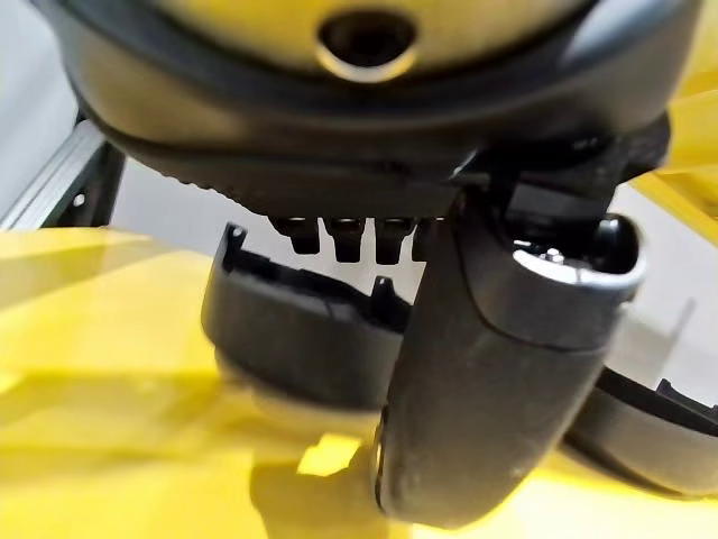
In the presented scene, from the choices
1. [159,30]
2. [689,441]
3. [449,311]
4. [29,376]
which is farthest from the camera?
[689,441]

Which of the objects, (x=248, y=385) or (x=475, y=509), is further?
(x=248, y=385)

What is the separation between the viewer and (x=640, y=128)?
57mm

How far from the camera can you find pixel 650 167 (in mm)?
65

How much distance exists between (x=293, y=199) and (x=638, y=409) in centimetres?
20.9

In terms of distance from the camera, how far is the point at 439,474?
8.5 centimetres

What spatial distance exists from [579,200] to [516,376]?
35 mm

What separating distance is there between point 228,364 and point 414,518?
3.94 inches

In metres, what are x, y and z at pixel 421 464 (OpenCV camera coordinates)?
(0.012, 0.045, 0.086)

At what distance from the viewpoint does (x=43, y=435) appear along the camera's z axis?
0.102 meters

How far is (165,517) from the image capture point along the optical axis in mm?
90

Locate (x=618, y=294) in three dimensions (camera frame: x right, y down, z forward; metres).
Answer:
(0.042, 0.002, 0.058)

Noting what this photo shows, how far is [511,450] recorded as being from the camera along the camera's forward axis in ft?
0.255

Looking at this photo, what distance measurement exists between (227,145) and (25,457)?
0.356ft

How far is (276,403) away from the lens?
0.138m

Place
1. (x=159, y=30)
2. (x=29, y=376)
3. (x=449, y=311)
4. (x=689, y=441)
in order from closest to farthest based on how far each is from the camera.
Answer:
(x=159, y=30) < (x=449, y=311) < (x=29, y=376) < (x=689, y=441)

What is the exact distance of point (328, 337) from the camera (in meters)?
0.135

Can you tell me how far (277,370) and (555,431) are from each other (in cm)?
10.6

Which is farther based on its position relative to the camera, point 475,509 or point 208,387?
point 208,387

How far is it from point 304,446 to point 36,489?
0.073m

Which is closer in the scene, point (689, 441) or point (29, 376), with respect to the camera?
point (29, 376)

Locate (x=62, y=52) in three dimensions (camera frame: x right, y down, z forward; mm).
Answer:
(-46, -34, 49)

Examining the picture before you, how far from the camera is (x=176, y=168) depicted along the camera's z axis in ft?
0.203
